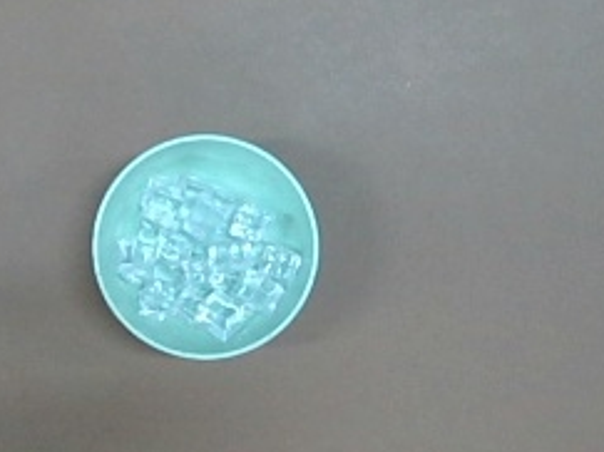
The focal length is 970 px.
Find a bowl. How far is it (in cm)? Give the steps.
Position in the image: (237, 180)
Endpoints: (93, 247), (319, 247)
Apparent span = 319 - 93 = 226 px
Real span ≈ 13.6 cm
Distance = focal length * real span / apparent span = 970 * 13.6 / 226 = 58.4 cm
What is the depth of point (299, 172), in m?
0.615
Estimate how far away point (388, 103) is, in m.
0.611
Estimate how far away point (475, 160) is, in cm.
61.5
